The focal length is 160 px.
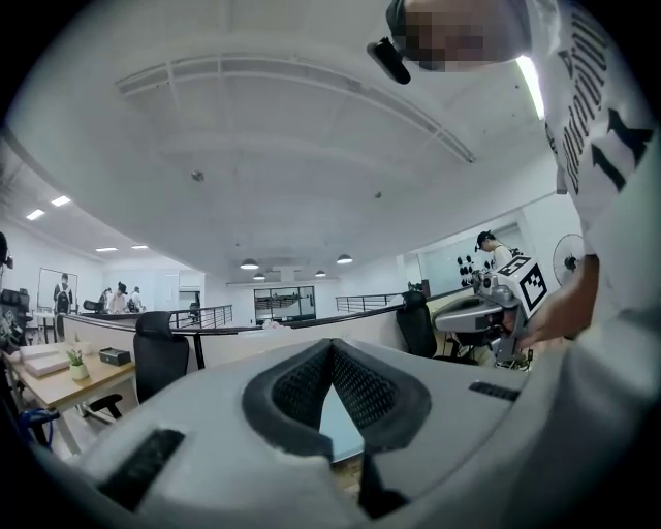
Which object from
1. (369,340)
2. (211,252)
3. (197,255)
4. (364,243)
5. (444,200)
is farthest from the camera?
(364,243)

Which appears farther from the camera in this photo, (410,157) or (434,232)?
(434,232)

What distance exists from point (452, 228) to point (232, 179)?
4672mm

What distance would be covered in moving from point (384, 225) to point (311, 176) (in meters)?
2.669

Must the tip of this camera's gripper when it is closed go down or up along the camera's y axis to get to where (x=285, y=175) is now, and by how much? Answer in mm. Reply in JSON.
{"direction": "up", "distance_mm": 1761}

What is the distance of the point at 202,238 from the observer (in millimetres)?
3424

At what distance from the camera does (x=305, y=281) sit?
7964 millimetres

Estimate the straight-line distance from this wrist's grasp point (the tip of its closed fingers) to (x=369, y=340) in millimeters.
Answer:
1333

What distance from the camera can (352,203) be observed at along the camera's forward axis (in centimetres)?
378.1

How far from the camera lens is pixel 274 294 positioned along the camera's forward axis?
7.366 metres

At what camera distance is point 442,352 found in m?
1.361

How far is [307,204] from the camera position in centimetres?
362.3

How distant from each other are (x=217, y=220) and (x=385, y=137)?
4.228 meters

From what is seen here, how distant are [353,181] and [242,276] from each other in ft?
20.241

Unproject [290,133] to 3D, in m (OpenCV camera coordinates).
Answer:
(-0.599, -2.011, 1.977)

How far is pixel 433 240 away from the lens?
3403mm

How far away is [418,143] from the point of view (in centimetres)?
219.0

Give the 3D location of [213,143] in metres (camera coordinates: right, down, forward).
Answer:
(-1.822, -1.881, 1.733)

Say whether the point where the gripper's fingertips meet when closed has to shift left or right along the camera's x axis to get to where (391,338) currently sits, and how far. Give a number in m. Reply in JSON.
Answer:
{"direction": "right", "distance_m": 0.584}

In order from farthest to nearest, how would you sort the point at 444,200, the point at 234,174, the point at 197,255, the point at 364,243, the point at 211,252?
the point at 364,243, the point at 211,252, the point at 197,255, the point at 444,200, the point at 234,174

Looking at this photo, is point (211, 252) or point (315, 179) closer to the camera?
point (315, 179)

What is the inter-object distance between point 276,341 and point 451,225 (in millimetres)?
3808

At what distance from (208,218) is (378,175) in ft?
13.866

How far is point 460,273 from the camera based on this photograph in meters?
4.103

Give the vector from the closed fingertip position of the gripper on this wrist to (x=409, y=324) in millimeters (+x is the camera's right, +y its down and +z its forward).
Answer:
(701, 500, 1118)

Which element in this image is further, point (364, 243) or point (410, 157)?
point (364, 243)

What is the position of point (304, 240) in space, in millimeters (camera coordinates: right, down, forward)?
(-870, -774, 5314)
